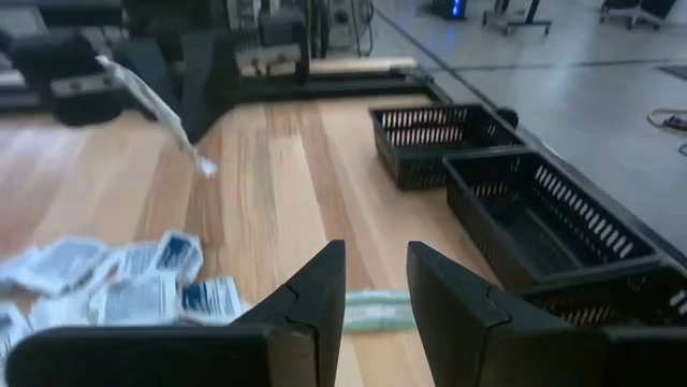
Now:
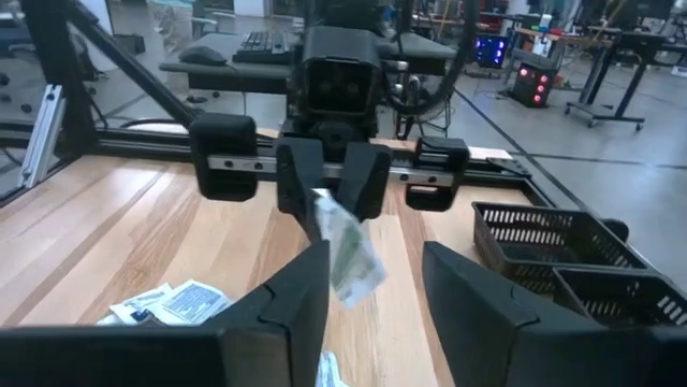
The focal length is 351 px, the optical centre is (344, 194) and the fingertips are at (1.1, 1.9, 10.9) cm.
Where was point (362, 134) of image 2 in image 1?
[199, 25]
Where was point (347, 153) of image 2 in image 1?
[184, 45]
